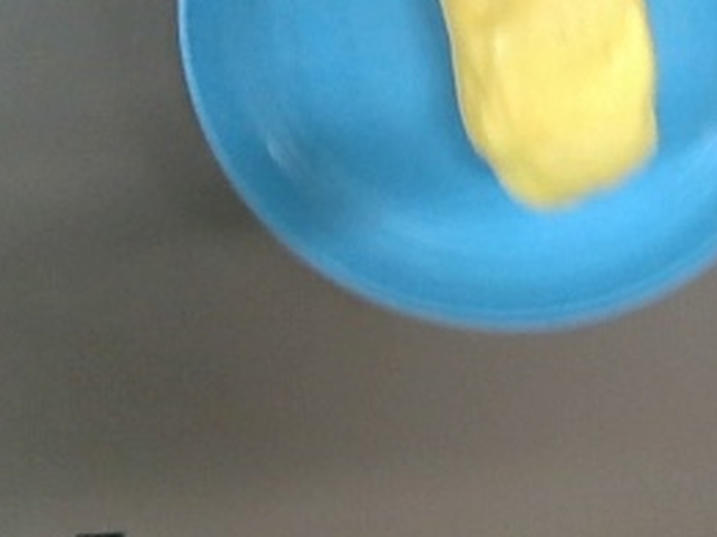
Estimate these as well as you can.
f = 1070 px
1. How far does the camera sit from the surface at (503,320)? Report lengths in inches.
That's 14.3 inches.
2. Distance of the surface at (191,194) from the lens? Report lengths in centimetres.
38.1 centimetres or so.
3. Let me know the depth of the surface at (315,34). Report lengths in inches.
Roughly 13.3 inches from the viewpoint.
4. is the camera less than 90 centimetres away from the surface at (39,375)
Yes
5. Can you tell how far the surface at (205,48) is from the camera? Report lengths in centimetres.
Approximately 33.4 centimetres.
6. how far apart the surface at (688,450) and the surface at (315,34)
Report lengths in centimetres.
Straight line: 20.6 centimetres.
